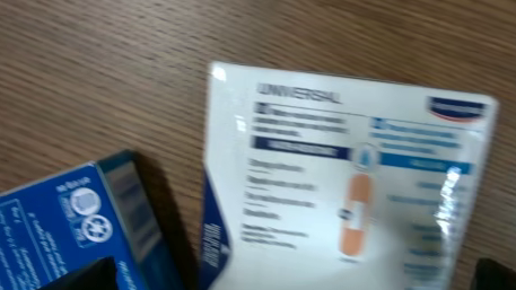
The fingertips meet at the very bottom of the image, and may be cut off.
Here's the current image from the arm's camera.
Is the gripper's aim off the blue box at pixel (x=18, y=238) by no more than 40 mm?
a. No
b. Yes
a
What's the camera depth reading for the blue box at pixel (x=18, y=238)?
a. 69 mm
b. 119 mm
b
